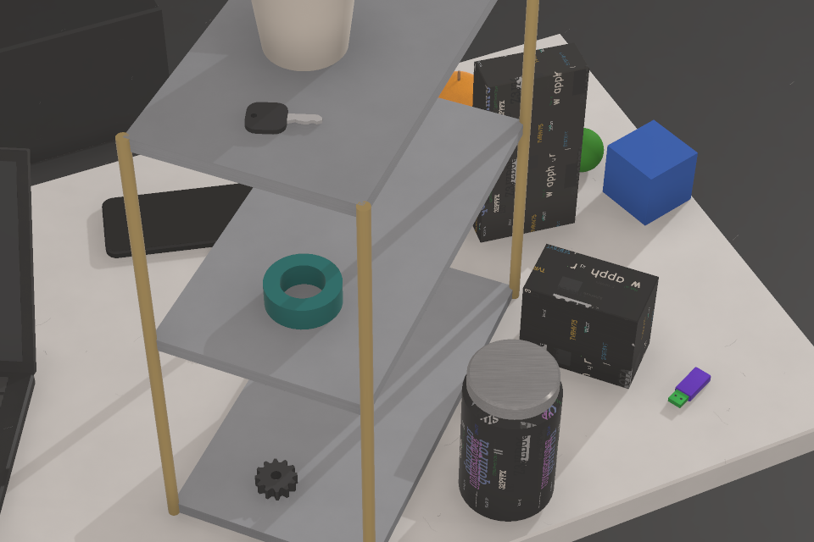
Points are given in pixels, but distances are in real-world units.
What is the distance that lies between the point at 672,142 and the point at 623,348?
0.242 metres

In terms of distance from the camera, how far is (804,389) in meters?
1.520

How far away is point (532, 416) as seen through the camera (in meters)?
1.339

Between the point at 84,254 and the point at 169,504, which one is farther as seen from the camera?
the point at 84,254

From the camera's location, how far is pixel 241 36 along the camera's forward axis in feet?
4.036

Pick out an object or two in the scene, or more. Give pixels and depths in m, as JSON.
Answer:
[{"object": "jar", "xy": [510, 429], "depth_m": 1.342}, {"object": "box", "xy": [546, 137], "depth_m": 1.568}]

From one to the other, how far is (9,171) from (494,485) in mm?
447

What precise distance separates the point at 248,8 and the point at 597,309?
1.289 feet

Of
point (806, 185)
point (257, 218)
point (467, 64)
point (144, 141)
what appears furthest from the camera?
point (806, 185)

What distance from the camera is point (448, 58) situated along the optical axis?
121.5cm

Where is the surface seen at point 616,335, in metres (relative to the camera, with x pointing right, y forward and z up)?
(0.164, 1.482, -0.051)

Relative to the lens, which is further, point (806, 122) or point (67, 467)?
point (806, 122)

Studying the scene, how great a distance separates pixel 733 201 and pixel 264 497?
5.412ft

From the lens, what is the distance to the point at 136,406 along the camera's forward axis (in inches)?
59.21

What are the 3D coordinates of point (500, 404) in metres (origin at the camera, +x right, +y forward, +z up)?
(0.066, 1.331, -0.094)

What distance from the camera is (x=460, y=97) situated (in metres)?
1.693

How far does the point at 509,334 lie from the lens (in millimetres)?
1560

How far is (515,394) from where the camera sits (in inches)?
52.66
